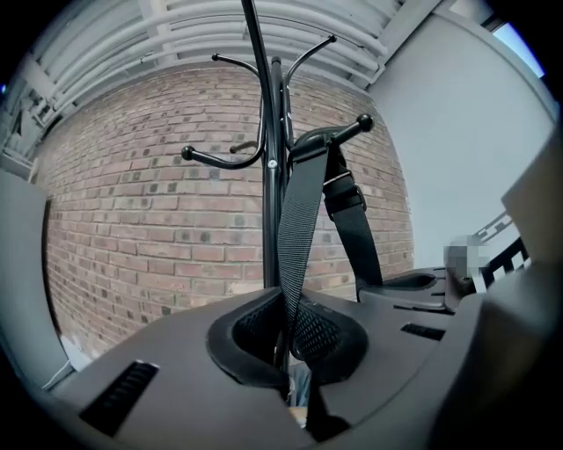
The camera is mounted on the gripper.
> The point at (x=182, y=227): how much farther than the knobbed hooks at (x=347, y=132), in millimeters? Number only.
274
> How far off is the point at (x=202, y=272) from the knobbed hooks at (x=347, y=132), in millimeters? Number only.
516
> Q: distance between the brick wall at (x=158, y=229) and the point at (x=223, y=260), in millimeters? Number only.
269
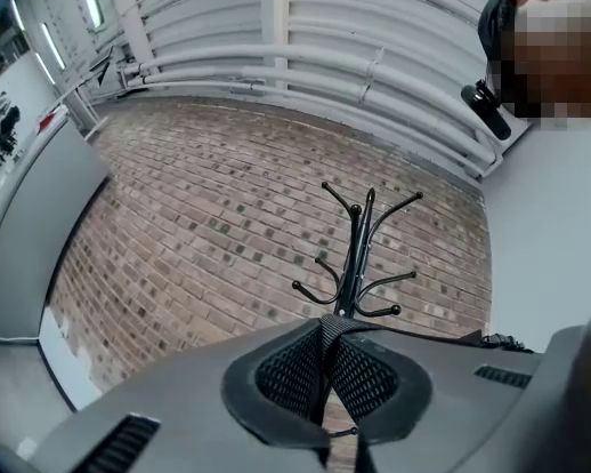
> The point at (x=359, y=142): how much farther than the point at (x=262, y=263), in millimeters? Number only.
315
> How far off is the point at (x=262, y=263) from the point at (x=359, y=142), in millimeters? Number only.
991
> Q: distance between the point at (x=251, y=207) and the point at (x=266, y=215), in millimeters? Number only.
87
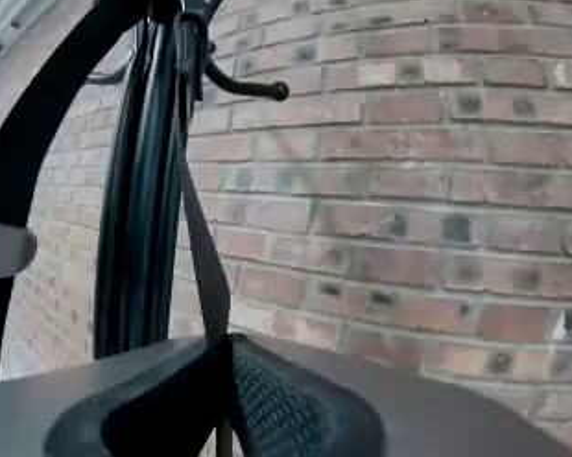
> The point at (x=390, y=13): how much farther than the rack pole at (x=144, y=201), in millimeters? Number only.
241
> How far off is the point at (x=381, y=120) from the rack pole at (x=144, y=201), in millimeters? Number only.
372
> Q: distance between the point at (x=327, y=41) and the point at (x=366, y=170), in millimeters? Number only.
248
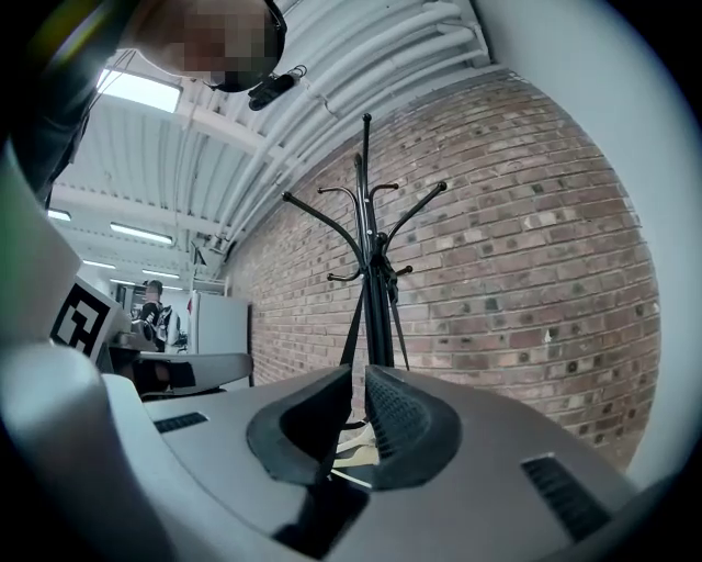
> How far off is the point at (x=323, y=203) from the point at (x=234, y=312), in millimeters? Number only.
1363
> Q: distance between the point at (x=237, y=245) and the point at (x=348, y=161), in millimeters? Number only.
2679
